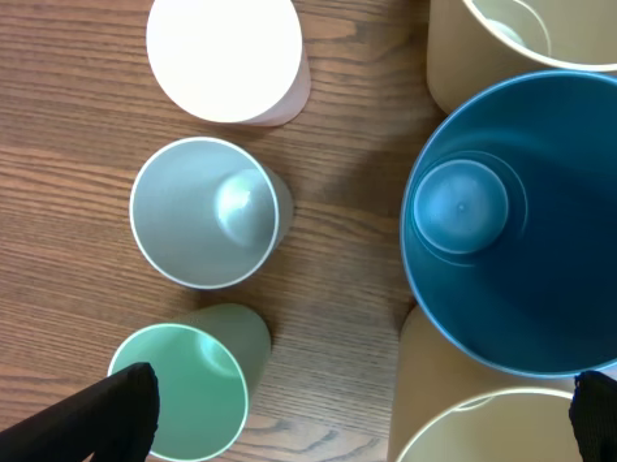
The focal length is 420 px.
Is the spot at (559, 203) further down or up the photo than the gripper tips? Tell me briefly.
The spot at (559, 203) is further up in the photo.
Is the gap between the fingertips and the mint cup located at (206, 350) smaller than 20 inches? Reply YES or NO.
YES
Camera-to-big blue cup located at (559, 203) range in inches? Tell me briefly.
Roughly 8.4 inches from the viewpoint.
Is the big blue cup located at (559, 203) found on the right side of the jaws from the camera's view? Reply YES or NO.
YES
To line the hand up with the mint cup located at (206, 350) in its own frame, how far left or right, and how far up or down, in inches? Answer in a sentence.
Shift 4.6 inches to the left and 5.4 inches down.
